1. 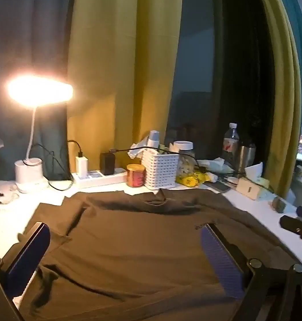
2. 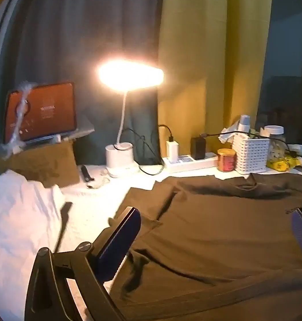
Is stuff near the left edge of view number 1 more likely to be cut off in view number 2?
No
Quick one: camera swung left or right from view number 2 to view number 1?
Right
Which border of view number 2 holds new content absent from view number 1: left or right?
Left
